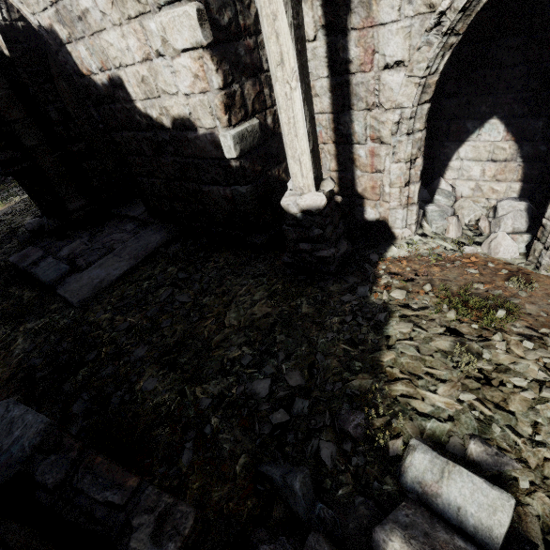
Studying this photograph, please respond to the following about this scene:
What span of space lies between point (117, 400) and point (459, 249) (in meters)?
4.97

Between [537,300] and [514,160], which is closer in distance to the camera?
[537,300]

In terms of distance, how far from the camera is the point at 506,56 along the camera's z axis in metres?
5.05

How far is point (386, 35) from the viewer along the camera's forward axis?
3.27 meters

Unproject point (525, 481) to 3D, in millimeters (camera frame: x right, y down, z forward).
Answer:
(1564, 1294, 1805)

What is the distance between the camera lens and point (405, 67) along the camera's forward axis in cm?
334

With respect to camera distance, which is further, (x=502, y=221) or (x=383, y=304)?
(x=502, y=221)

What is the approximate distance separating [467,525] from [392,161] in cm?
377

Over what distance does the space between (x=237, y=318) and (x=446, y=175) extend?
19.6 ft

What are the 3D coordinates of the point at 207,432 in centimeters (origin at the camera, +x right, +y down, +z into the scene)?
(-59, 138, 263)

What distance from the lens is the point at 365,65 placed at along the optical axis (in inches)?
140

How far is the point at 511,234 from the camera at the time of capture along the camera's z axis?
14.0ft

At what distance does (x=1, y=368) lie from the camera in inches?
168

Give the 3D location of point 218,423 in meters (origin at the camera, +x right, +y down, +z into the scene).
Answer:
(-0.51, 1.34, 2.70)

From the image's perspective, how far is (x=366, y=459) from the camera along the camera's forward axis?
7.05ft

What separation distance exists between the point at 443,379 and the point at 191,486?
2214 millimetres

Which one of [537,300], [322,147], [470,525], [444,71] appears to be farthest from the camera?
[444,71]

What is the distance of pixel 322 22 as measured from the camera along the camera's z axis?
3545 mm

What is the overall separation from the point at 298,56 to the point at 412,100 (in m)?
1.55

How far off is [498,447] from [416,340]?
3.49 feet

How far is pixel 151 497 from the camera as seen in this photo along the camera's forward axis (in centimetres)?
142

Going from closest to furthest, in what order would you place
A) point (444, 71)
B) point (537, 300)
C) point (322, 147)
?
point (537, 300)
point (322, 147)
point (444, 71)

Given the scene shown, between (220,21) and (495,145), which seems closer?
(220,21)
